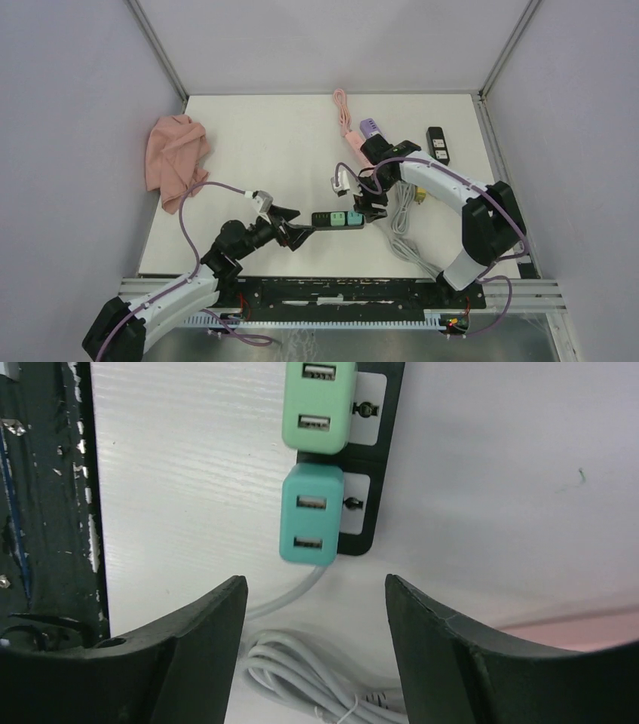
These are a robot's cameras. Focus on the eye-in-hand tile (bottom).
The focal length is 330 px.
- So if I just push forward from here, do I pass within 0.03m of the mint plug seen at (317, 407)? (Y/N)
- N
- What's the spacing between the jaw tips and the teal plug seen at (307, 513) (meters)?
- That's about 0.033m.
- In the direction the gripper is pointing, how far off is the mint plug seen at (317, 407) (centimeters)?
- It's 3.5cm.
